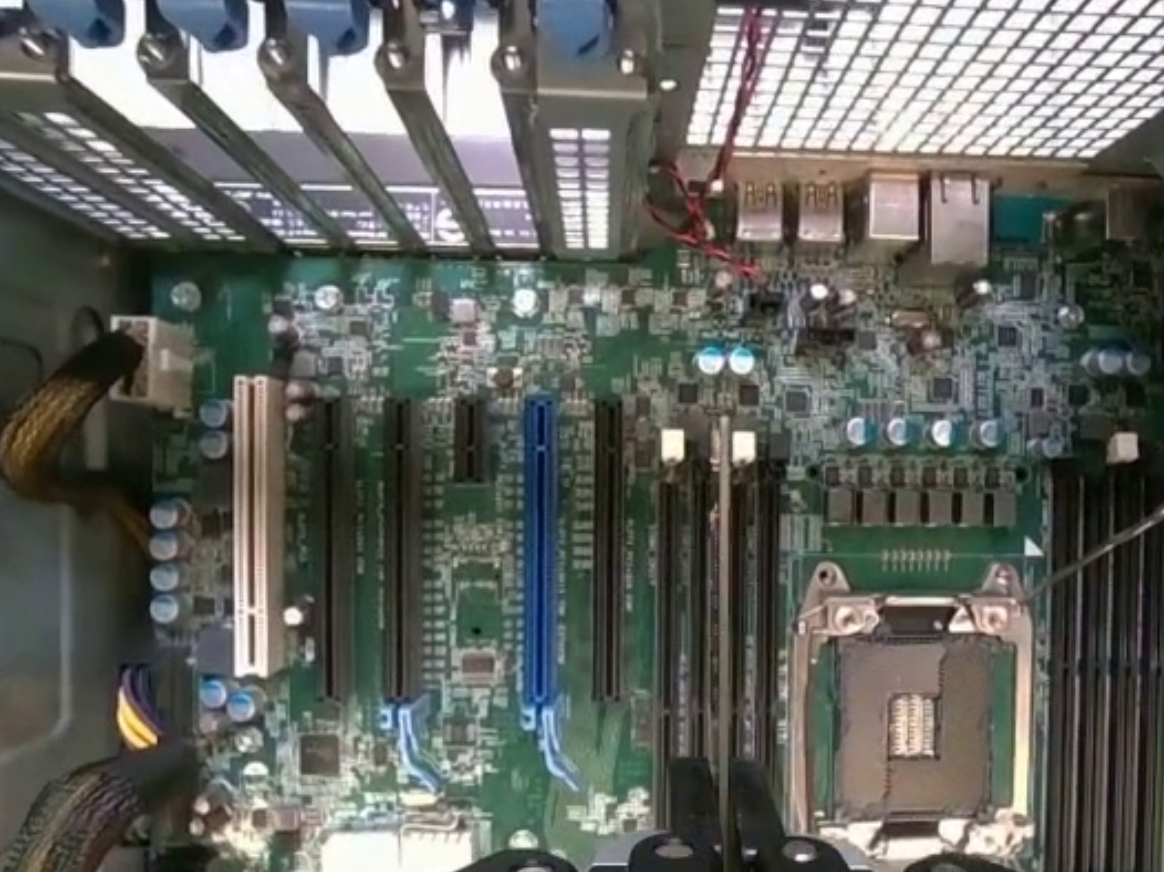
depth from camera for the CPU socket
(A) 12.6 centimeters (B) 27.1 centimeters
(B)
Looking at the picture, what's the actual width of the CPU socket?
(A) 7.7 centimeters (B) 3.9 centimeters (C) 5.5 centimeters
(A)
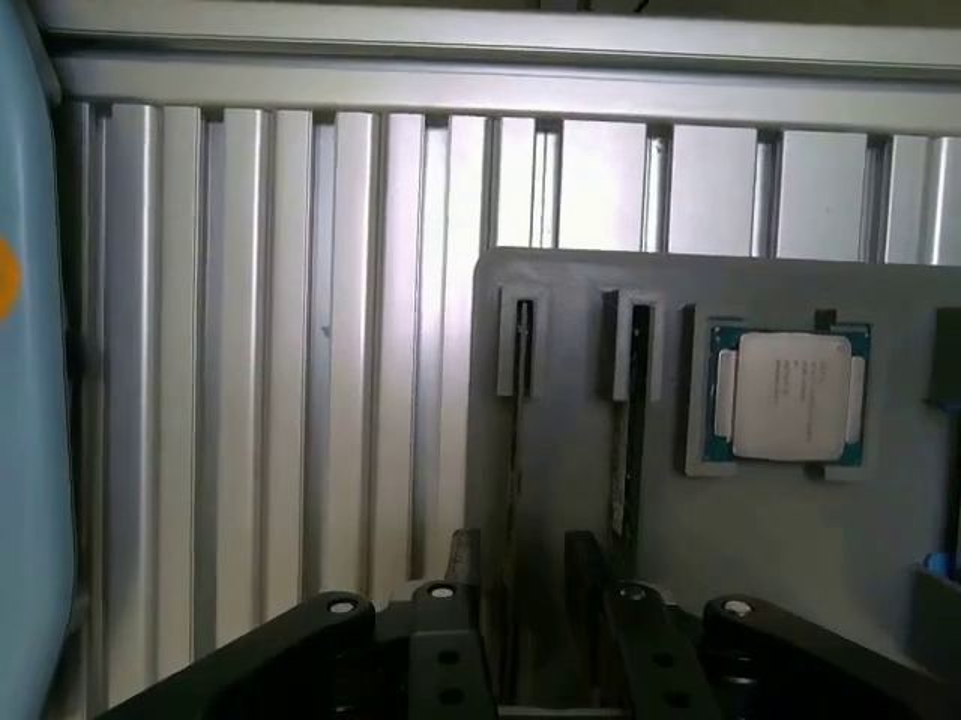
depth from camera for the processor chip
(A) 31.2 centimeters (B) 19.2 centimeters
(B)
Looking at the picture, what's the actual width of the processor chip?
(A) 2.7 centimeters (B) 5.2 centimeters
(B)
